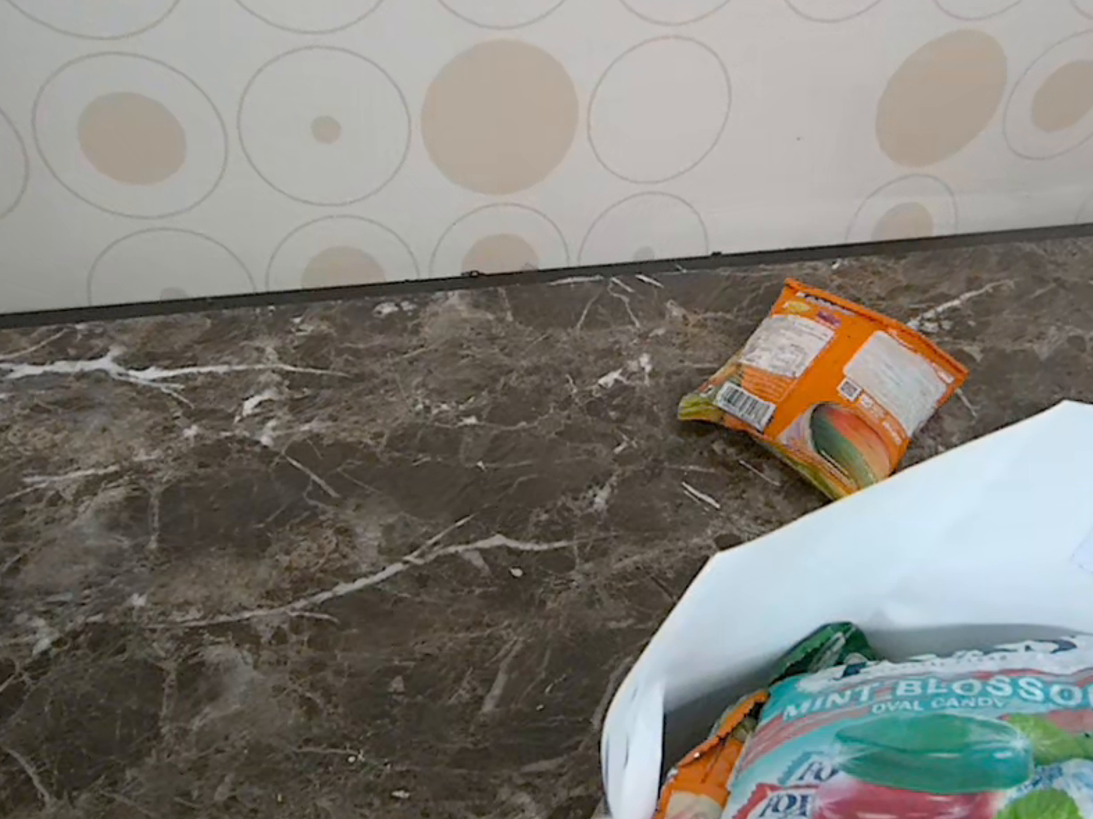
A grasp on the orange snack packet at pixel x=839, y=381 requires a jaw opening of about 0.12 metres.
